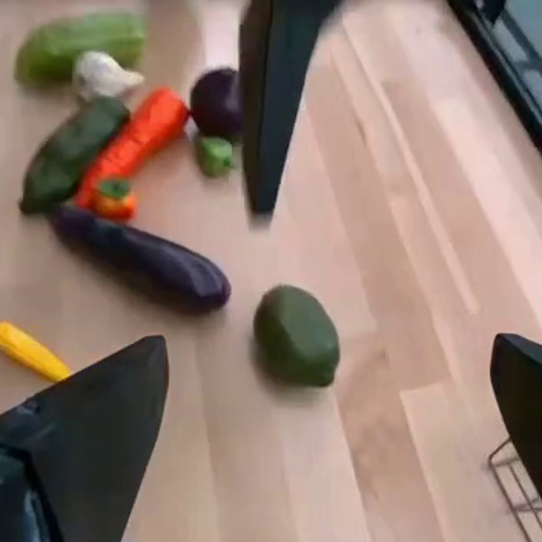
Operator: Which is closer to the manipulator's fingertips, the orange carrot or the white garlic?
Robot: the orange carrot
Operator: distance gripper fingertips→the purple eggplant? Measure in cm.
Robot: approx. 27.5 centimetres
Operator: how much left or right till im lined up with the dark green cucumber
Measure in cm.
Robot: 17.9 centimetres to the left
Operator: What is the distance between the camera and the dark green cucumber? Measure in cm.
Robot: approx. 41.0 centimetres
